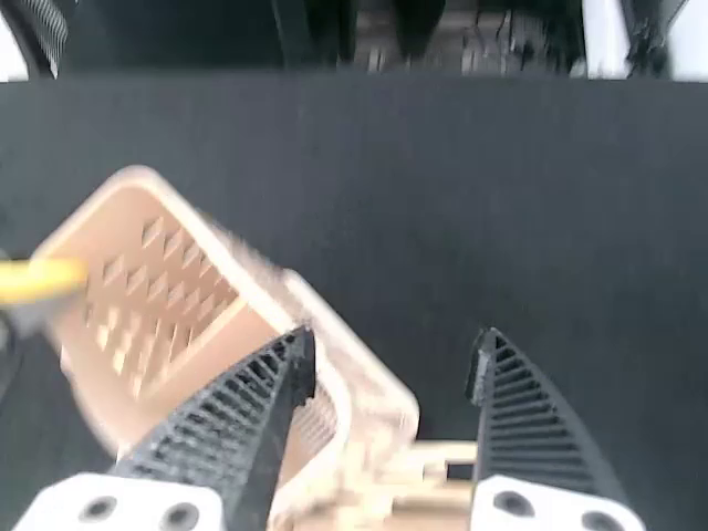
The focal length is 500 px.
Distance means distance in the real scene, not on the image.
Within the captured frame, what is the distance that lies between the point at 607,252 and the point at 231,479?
12.35 inches

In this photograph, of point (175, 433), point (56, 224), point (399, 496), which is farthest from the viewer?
point (56, 224)

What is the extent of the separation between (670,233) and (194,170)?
340mm

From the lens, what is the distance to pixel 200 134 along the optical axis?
15.80 inches

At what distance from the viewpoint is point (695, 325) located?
310mm

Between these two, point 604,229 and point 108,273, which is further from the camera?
point 604,229

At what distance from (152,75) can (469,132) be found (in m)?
0.268

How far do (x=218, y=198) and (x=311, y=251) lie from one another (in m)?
0.086

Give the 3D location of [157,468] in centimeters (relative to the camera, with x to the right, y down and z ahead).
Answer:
(-3.2, 3.5, 8.4)

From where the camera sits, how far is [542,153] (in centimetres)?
35.5

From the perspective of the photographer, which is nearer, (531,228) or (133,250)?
(133,250)

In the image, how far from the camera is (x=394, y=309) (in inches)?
13.32

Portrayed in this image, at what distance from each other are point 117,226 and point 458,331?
21.3 centimetres

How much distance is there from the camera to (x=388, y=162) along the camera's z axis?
0.370 m

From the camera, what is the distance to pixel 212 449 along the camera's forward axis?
89 mm

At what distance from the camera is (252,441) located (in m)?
0.091

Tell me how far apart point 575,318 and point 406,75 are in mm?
216

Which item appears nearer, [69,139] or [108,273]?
[108,273]

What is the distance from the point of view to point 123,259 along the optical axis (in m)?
0.238

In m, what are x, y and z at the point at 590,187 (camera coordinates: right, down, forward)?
(0.165, -0.048, 0.344)

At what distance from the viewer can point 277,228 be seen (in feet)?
1.208

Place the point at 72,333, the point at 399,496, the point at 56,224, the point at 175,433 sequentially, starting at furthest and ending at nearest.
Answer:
the point at 56,224 → the point at 399,496 → the point at 72,333 → the point at 175,433

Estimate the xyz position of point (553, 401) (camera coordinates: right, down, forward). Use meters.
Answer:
(0.040, 0.028, 0.099)
